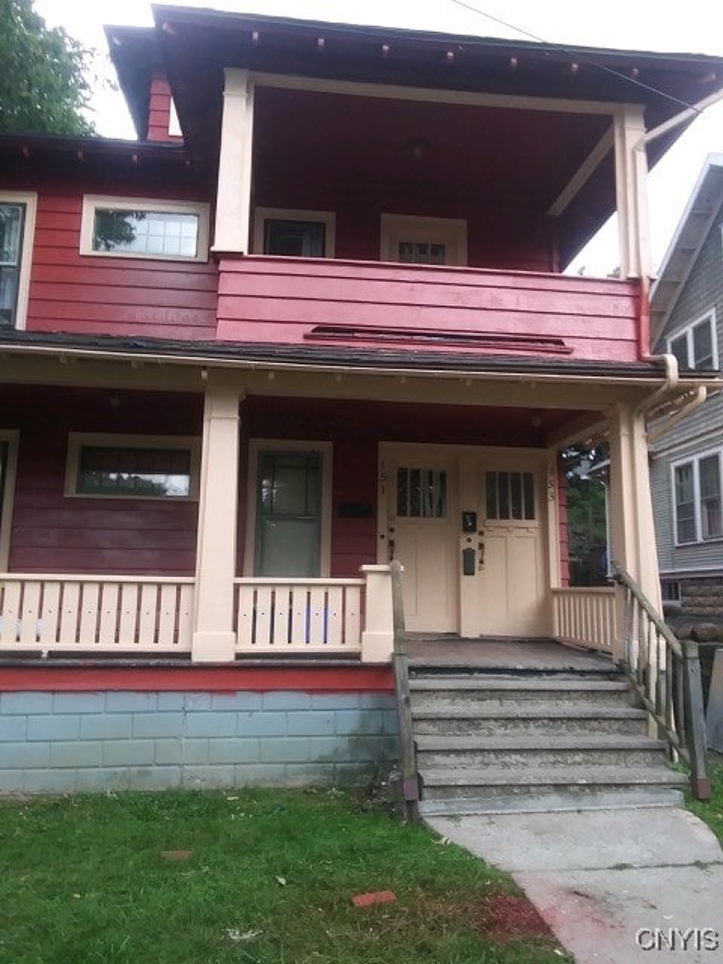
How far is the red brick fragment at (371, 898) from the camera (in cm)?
347.3
